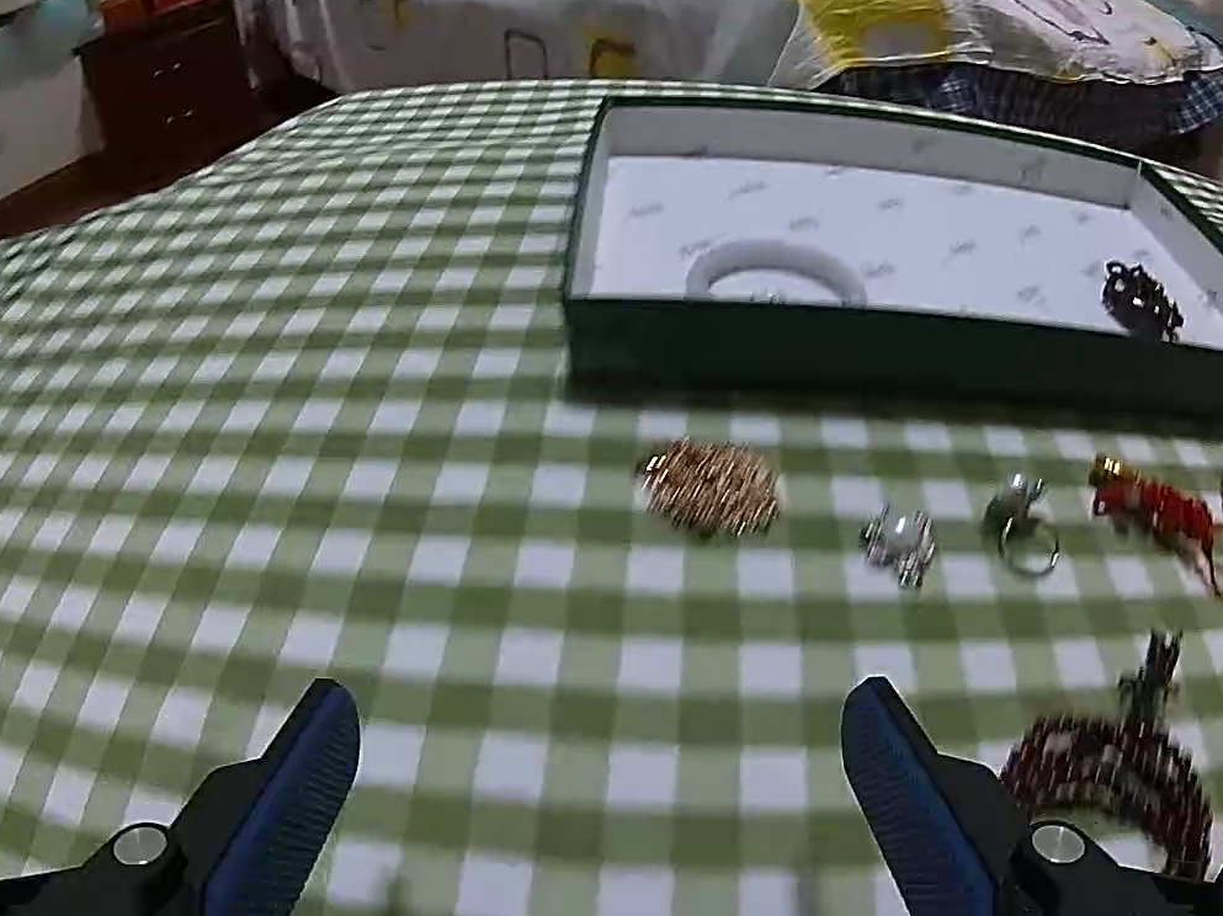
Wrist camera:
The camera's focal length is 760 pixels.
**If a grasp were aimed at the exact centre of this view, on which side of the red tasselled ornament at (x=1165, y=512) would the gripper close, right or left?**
Left.

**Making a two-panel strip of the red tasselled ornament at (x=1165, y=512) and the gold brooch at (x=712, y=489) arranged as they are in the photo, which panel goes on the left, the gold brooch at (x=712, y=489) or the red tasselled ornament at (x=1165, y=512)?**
The gold brooch.

